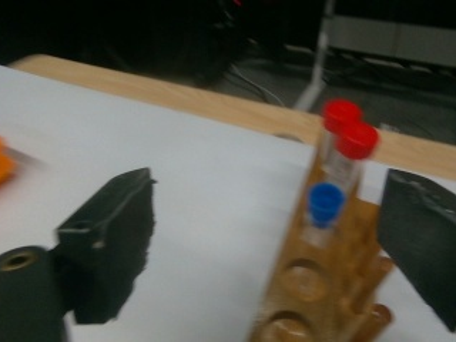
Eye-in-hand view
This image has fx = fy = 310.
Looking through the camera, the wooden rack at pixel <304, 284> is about 5.9 inches away.
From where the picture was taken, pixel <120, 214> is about 2.8 inches away.
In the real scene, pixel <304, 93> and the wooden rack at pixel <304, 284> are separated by 64.5 inches, point to point.
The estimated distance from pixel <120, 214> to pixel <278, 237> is 8.5 inches.
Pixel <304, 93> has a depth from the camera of 65.7 inches.
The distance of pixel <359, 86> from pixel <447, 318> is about 73.7 inches.
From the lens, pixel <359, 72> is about 72.7 inches away.
